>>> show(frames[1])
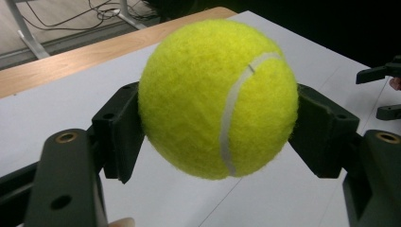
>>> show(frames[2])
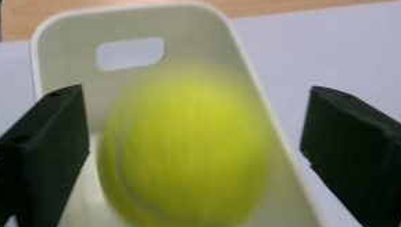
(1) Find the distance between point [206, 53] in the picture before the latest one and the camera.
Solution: About 7 cm.
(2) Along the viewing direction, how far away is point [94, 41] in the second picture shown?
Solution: About 16 cm.
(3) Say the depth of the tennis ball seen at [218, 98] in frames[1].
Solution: About 7 cm.
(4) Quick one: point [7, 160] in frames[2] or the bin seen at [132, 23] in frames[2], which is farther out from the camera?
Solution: The bin seen at [132, 23] in frames[2].
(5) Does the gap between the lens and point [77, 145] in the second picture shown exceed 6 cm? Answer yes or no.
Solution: Yes.
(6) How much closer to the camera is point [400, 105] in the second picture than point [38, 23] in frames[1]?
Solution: 142 cm.
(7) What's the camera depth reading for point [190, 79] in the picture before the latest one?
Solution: About 7 cm.
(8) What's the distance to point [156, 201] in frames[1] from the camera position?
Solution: About 22 cm.
